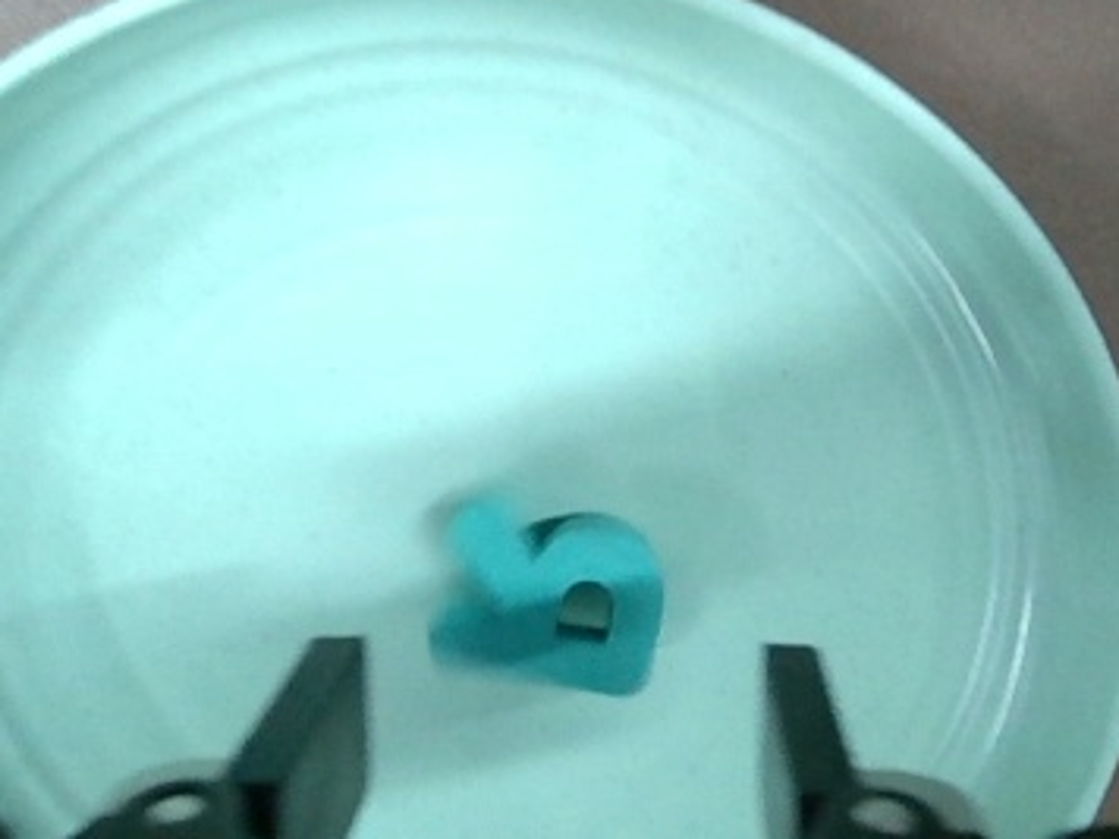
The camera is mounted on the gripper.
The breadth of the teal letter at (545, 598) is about 3.4 centimeters.
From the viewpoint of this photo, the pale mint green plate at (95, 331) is 18.0 centimeters away.
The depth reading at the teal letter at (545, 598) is 18.5 centimeters.
